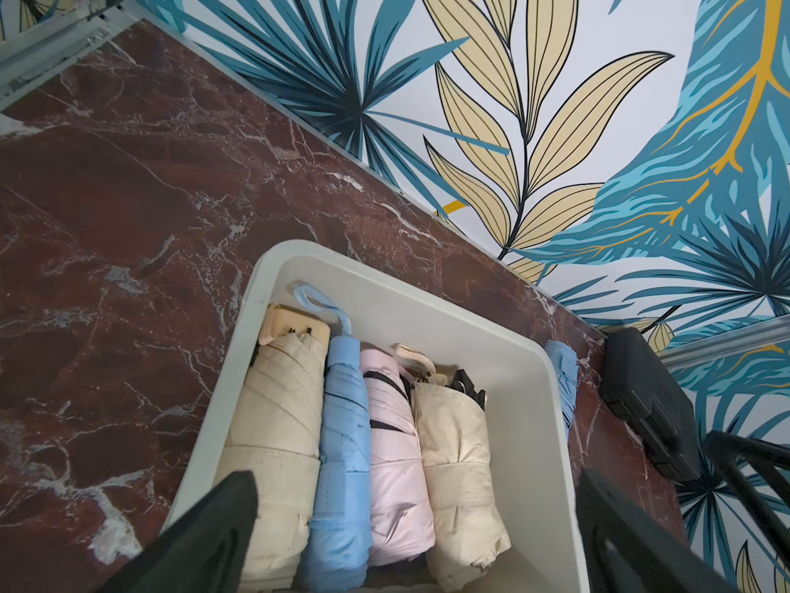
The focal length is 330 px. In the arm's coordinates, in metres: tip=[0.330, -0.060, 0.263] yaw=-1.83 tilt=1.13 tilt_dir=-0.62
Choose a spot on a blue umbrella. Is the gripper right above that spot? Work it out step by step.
Blue umbrella: at (339, 540)
Where the gripper would land: (225, 500)
Error right in the picture: about 0.049 m
Error up in the picture: about -0.021 m
Picture right, in the arm's axes = (cos(yaw), sin(yaw)) = (cos(-1.83), sin(-1.83)) = (-0.256, -0.967)
Picture up, in the arm's axes = (-sin(yaw), cos(yaw)) = (0.967, -0.256)
Move = error right * picture right + error up * picture up = 0.049 * (-0.256, -0.967) + (-0.021) * (0.967, -0.256) = (-0.033, -0.042) m
Target = tip + move = (0.330, -0.060) + (-0.033, -0.042) = (0.297, -0.102) m
Length of the move = sqrt((-0.033)^2 + (-0.042)^2) = 0.053 m
Lined up (within 0.02 m)? 0.053 >= 0.02, so no
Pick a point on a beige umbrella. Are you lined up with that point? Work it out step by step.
Beige umbrella: at (276, 421)
Where the gripper would land: (225, 500)
Error right in the picture: about -0.001 m
Error up in the picture: about 0.040 m
Picture right, in the arm's axes = (cos(yaw), sin(yaw)) = (cos(-1.83), sin(-1.83)) = (-0.256, -0.967)
Picture up, in the arm's axes = (-sin(yaw), cos(yaw)) = (0.967, -0.256)
Move = error right * picture right + error up * picture up = -0.001 * (-0.256, -0.967) + 0.040 * (0.967, -0.256) = (0.039, -0.009) m
Target = tip + move = (0.330, -0.060) + (0.039, -0.009) = (0.369, -0.069) m
Length of the move = sqrt(0.039^2 + (-0.009)^2) = 0.040 m
Lined up (within 0.02 m)? 0.040 >= 0.02, so no
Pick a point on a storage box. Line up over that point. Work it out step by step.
Storage box: at (395, 314)
Where the gripper would land: (225, 500)
Error right in the picture: about 0.075 m
Error up in the picture: about 0.130 m
Picture right, in the arm's axes = (cos(yaw), sin(yaw)) = (cos(-1.83), sin(-1.83)) = (-0.256, -0.967)
Picture up, in the arm's axes = (-sin(yaw), cos(yaw)) = (0.967, -0.256)
Move = error right * picture right + error up * picture up = 0.075 * (-0.256, -0.967) + 0.130 * (0.967, -0.256) = (0.107, -0.106) m
Target = tip + move = (0.330, -0.060) + (0.107, -0.106) = (0.437, -0.166) m
Length of the move = sqrt(0.107^2 + (-0.106)^2) = 0.151 m
Lined up already (within 0.02 m)? 0.151 >= 0.02, so no
